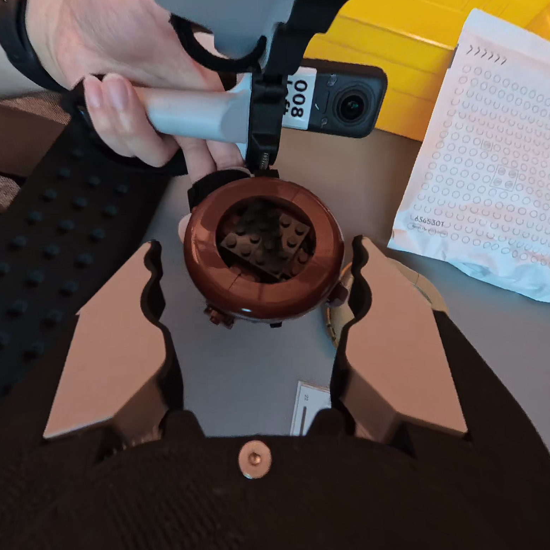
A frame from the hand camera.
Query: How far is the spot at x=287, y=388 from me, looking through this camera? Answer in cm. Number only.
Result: 22.2
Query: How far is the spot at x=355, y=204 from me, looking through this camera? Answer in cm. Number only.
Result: 29.5
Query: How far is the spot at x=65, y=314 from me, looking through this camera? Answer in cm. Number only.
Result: 18.6
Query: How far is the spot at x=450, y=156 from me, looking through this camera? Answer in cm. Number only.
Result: 24.6
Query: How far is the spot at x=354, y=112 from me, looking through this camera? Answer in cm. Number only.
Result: 20.1
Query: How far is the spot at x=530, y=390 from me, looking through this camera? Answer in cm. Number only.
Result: 26.4
